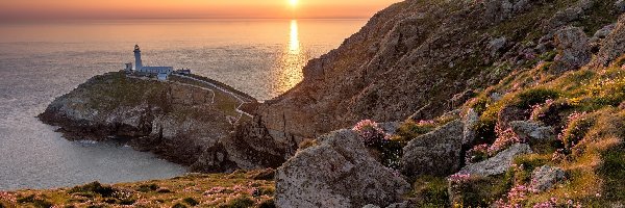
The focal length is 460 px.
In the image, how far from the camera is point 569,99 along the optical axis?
63.3 feet

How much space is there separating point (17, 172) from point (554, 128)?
8550 cm

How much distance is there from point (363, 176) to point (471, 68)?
30829mm

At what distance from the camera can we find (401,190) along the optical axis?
690 inches

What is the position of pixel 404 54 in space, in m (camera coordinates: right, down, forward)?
(11.05, -5.93, 55.22)

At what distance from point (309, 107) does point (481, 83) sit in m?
30.7

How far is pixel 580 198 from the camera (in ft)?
41.1

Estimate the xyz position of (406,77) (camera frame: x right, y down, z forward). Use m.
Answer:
(10.24, -2.89, 50.06)

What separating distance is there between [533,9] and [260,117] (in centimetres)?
4420

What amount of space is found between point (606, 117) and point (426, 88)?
30.8 meters

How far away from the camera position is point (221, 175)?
155 ft

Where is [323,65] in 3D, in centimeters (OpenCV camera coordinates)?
(166, -591, 6975)

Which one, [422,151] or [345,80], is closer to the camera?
[422,151]

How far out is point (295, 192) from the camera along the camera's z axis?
55.1ft

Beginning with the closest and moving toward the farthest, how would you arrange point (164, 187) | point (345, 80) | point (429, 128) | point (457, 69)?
point (429, 128) < point (164, 187) < point (457, 69) < point (345, 80)

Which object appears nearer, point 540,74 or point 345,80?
point 540,74

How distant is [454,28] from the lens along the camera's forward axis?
5228 centimetres

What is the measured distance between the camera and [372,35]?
68500 mm

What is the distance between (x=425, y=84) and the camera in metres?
46.9

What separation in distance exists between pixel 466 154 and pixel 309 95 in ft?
161

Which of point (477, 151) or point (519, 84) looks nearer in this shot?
point (477, 151)

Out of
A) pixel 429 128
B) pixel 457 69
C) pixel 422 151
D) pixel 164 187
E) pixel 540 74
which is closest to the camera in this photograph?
pixel 422 151

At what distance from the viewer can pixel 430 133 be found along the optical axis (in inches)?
785
